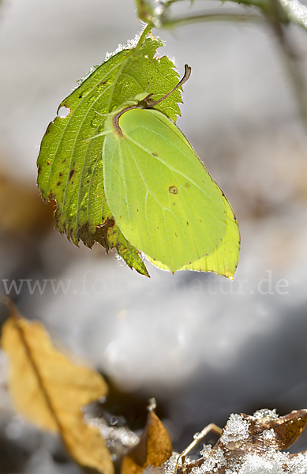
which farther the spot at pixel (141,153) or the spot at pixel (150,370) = spot at pixel (150,370)
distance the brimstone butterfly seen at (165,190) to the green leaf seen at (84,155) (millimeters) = 16
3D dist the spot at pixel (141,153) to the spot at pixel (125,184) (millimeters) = 6
